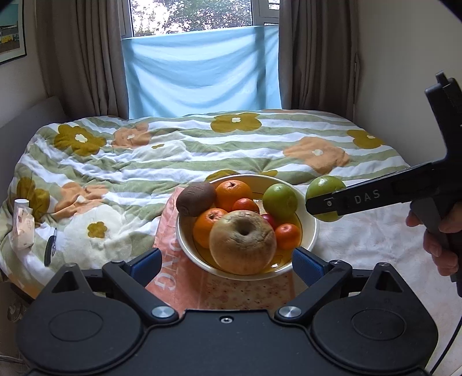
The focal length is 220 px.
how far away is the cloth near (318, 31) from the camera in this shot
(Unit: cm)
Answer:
roughly 100.0 centimetres
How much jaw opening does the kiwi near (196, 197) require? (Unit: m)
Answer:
roughly 0.042 metres
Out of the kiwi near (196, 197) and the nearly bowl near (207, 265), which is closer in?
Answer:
the nearly bowl
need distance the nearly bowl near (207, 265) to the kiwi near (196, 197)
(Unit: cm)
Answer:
roughly 9.9 centimetres
